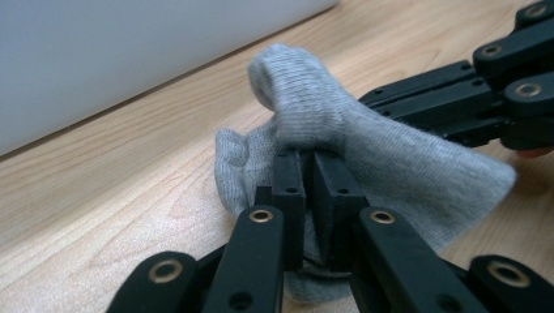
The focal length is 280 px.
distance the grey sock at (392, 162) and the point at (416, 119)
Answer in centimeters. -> Around 2.4 cm.
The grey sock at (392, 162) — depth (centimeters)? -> Around 7.7 cm.
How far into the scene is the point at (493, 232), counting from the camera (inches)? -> Around 4.9 in.
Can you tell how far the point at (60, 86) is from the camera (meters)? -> Around 0.116 m.
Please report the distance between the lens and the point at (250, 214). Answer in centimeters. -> Around 6.8 cm.
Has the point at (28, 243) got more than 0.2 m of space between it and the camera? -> No.
